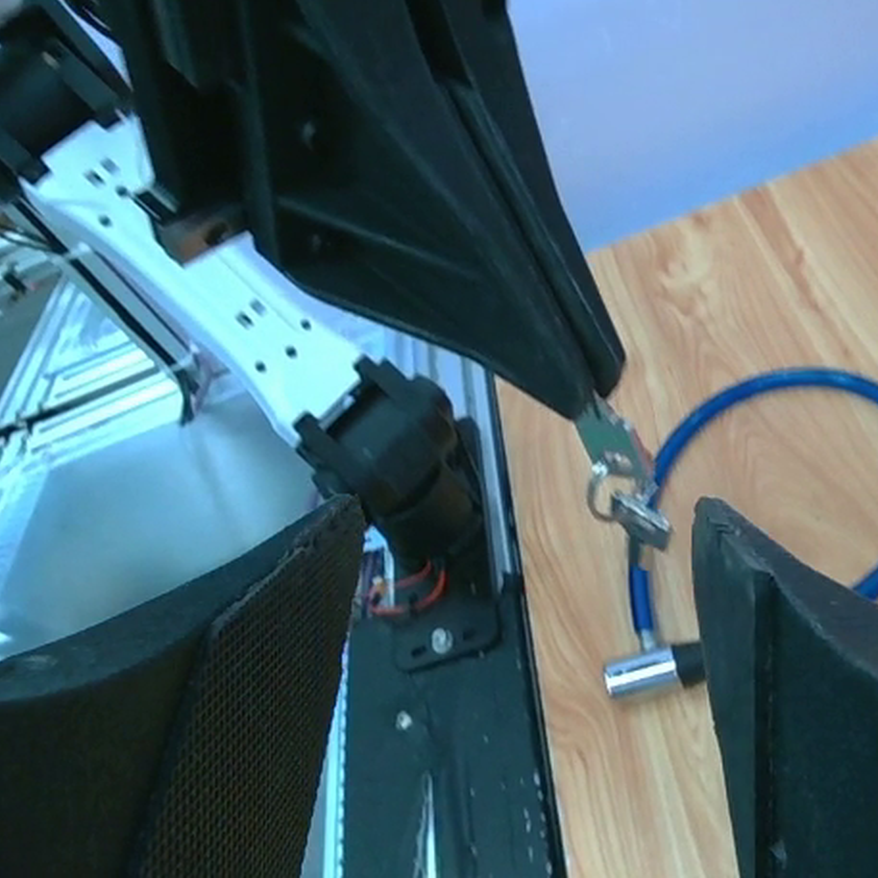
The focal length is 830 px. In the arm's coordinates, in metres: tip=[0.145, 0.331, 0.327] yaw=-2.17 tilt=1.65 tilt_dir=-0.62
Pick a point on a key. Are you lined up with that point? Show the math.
Key: at (611, 442)
Where the gripper would land if lowered straight down: below the image
Gap right in the image ≈ 0.011 m
Gap up in the image ≈ 0.038 m
Image right, in the arm's axes = (cos(yaw), sin(yaw)) = (cos(-2.17), sin(-2.17)) = (-0.564, -0.826)
Image up, in the arm's axes = (-sin(yaw), cos(yaw)) = (0.826, -0.564)
Move = gap right × image right + gap up × image up = 0.011 × (-0.564, -0.826) + 0.038 × (0.826, -0.564) = (0.025, -0.031) m
New position = tip + move = (0.145, 0.331) + (0.025, -0.031) = (0.170, 0.300) m
Length of the move = √(0.025² + (-0.031)²) = 0.040 m
Lined up (within 0.02 m)? 0.040 ≥ 0.02, so no
